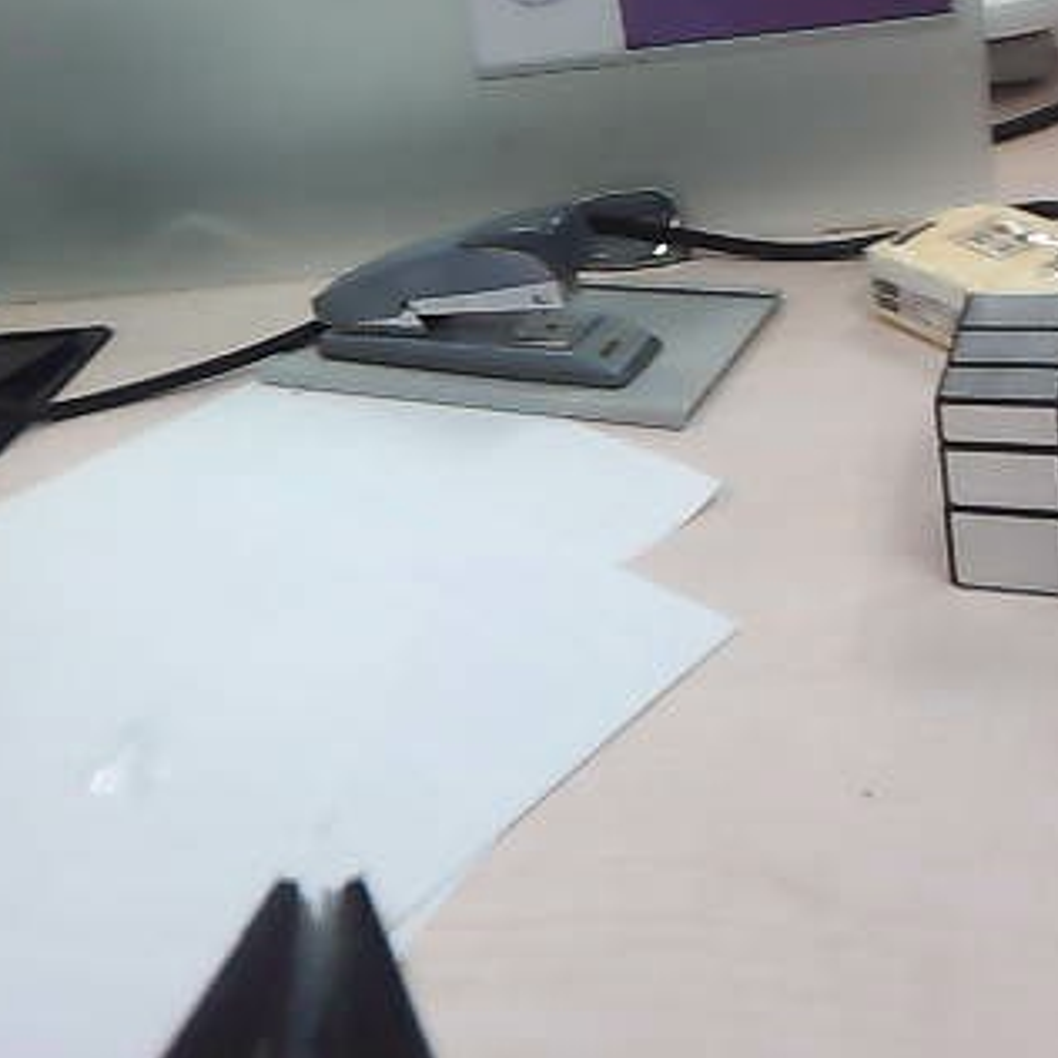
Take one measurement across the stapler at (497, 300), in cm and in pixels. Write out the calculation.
True size ≈ 5.8 cm
Opposite edges: (497, 219), (497, 376)
Size in pixels = 376 − 219 = 157 px
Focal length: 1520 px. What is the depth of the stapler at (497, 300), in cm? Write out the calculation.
Distance = focal length × true size ÷ size in pixels = 1520 × 5.8 ÷ 157 = 56.2 cm
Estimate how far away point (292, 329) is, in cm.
60.5
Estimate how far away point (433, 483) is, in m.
0.50
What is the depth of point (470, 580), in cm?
44.2
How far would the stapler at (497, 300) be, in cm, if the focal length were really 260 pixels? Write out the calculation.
Distance = focal length × true size ÷ size in pixels = 260 × 5.8 ÷ 157 = 9.6 cm
